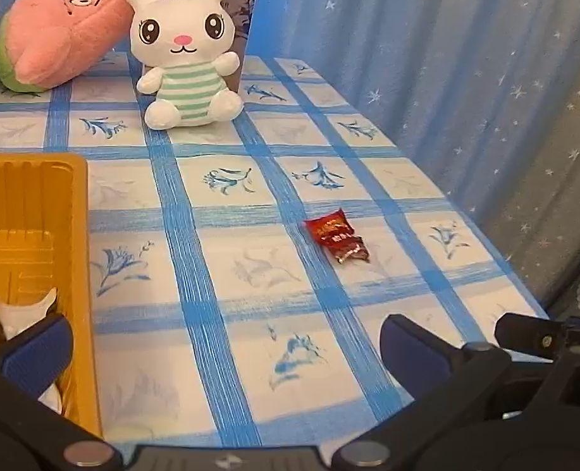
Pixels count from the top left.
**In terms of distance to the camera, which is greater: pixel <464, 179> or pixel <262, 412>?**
Pixel <464, 179>

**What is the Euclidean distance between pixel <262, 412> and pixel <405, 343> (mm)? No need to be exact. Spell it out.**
Two hundred fourteen millimetres

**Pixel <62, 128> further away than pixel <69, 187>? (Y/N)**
Y

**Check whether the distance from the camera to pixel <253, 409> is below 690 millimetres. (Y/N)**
Y

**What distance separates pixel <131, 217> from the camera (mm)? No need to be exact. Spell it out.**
Four hundred sixteen millimetres

